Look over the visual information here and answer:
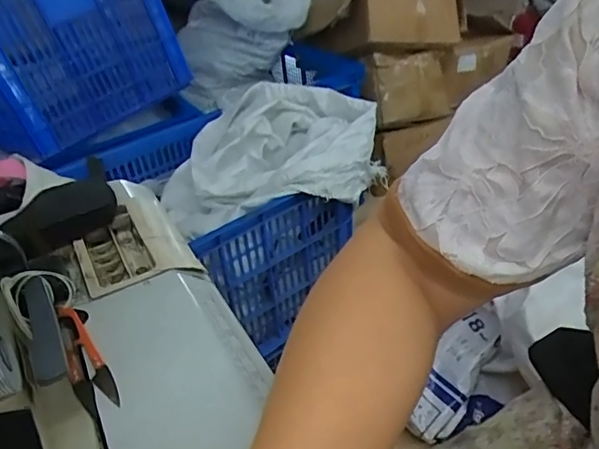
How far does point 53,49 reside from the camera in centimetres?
106.0

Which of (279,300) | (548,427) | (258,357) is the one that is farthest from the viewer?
(279,300)

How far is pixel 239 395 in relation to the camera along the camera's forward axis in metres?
0.355

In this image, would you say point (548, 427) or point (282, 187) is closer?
point (548, 427)

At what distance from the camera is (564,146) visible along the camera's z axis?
9.14 inches

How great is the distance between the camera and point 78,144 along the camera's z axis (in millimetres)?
1253

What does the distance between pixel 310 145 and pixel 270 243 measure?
0.587 ft

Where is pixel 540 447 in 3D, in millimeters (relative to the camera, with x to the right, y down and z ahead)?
(203, 187, 434)

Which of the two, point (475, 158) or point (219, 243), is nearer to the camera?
point (475, 158)

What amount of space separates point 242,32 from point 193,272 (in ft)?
4.454

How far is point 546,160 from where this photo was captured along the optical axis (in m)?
0.241

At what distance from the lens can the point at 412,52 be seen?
1559 millimetres

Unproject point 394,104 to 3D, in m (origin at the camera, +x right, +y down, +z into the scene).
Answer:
(0.300, -0.379, 1.624)

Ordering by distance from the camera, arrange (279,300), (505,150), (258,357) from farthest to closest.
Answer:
(279,300) → (258,357) → (505,150)

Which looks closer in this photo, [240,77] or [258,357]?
[258,357]

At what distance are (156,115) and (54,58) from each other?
32.9cm

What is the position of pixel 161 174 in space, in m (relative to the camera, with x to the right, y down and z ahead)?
(-0.284, -0.103, 1.065)

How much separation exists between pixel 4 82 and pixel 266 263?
2.185 feet

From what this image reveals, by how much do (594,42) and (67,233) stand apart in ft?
1.491

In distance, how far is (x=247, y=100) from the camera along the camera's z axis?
104.3 cm

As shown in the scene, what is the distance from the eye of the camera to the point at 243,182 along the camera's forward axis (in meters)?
0.890

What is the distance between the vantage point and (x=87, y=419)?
0.349 m

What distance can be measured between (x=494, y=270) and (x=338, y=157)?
0.577 m
